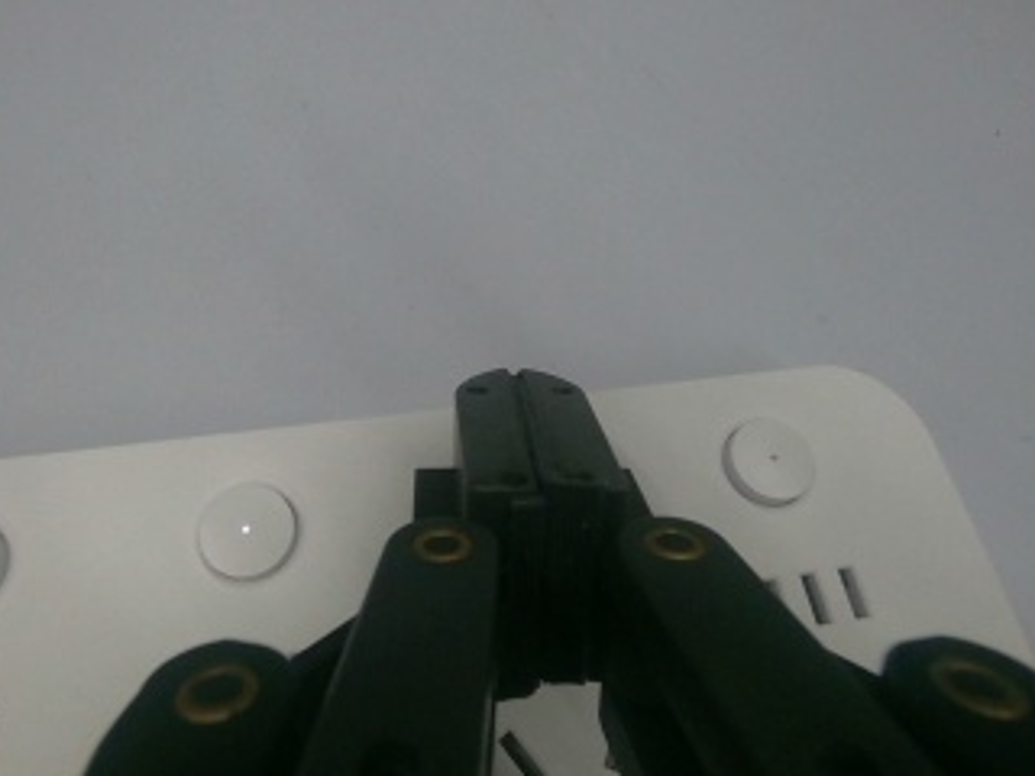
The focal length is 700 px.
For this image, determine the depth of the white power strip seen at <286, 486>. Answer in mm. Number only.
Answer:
107
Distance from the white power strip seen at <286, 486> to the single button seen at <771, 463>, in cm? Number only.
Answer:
8
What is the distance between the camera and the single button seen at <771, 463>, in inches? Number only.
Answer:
4
